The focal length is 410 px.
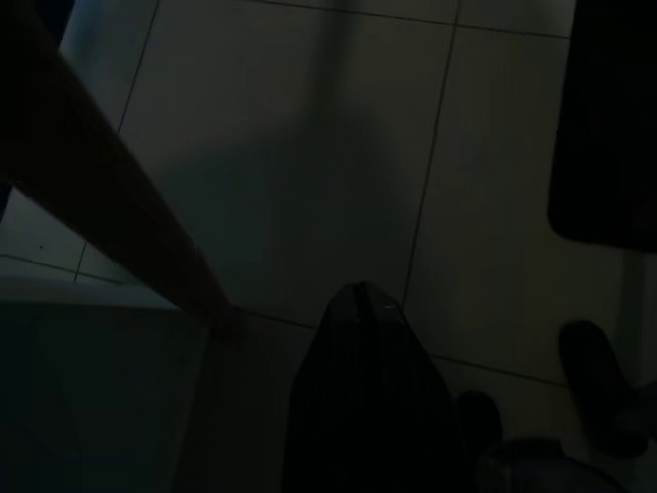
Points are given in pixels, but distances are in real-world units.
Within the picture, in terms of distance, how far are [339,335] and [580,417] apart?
690 millimetres

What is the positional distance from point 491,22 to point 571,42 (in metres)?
0.141

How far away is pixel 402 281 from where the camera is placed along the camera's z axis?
0.663 metres

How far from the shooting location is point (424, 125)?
27.72 inches

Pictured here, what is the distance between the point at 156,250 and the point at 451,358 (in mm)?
499

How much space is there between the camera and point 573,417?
60.7 cm

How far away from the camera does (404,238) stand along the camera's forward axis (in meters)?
0.674

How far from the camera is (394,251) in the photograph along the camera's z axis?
67.2 centimetres

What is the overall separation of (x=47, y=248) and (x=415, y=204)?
0.653 m

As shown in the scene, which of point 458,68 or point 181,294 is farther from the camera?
point 458,68

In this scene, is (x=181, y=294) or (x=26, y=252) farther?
(x=26, y=252)

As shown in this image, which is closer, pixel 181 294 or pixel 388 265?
pixel 181 294

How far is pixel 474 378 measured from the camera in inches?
24.74

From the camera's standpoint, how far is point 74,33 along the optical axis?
825 mm

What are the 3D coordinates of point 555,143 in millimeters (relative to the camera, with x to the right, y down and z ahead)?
(379, -174, 682)

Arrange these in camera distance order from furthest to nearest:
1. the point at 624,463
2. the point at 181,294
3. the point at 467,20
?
the point at 467,20 → the point at 624,463 → the point at 181,294

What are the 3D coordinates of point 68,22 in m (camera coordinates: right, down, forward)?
(-0.529, -0.459, 0.829)

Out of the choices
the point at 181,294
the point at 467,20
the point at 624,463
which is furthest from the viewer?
the point at 467,20

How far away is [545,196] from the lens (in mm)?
667

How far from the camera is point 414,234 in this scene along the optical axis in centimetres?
67.3

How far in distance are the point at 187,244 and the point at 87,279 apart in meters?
0.504

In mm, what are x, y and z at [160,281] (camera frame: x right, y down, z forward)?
(-133, 27, 326)

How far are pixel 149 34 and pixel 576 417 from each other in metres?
1.013
